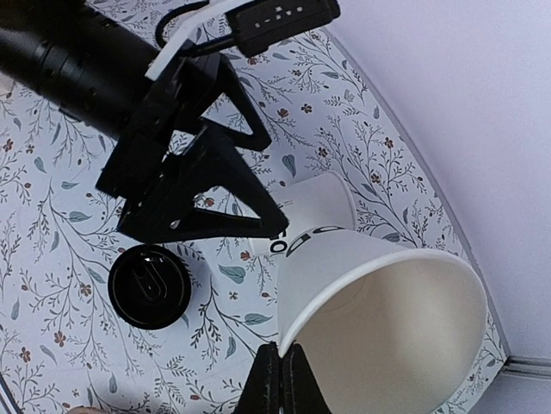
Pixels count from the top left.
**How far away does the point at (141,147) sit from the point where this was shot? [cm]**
11.8 centimetres

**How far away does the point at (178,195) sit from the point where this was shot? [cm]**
11.8 centimetres

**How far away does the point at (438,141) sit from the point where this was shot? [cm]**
43.2 centimetres

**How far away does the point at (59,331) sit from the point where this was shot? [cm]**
26.0 centimetres

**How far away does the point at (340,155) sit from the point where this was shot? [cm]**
41.6 centimetres

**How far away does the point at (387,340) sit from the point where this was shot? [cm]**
14.2 centimetres

